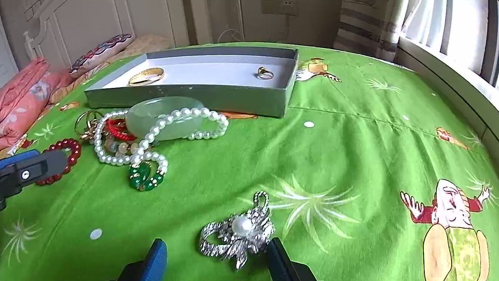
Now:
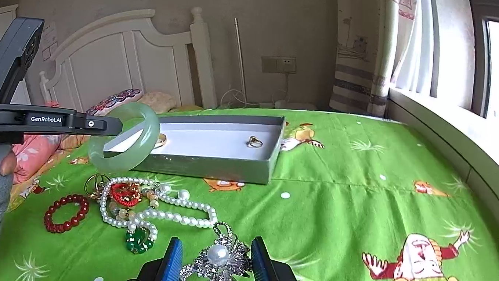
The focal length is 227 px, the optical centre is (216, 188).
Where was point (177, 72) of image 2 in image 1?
[170, 14]
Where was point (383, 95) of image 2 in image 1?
[393, 41]
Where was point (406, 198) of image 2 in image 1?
[431, 142]
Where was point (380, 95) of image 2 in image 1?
[390, 41]
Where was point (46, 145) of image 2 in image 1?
[34, 101]
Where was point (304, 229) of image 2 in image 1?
[337, 161]
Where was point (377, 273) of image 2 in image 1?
[416, 216]
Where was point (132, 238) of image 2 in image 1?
[136, 174]
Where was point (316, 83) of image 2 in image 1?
[318, 26]
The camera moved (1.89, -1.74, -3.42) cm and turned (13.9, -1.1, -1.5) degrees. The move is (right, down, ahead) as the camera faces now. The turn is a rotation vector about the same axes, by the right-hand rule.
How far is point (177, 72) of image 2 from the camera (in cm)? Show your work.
Match in image 1: (170, 14)
Lens distortion: too large to triangulate
Estimated depth ≈ 112.8 cm
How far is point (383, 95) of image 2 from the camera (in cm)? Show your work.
Match in image 1: (393, 41)
Lens distortion: too large to triangulate
Estimated depth ≈ 46.8 cm
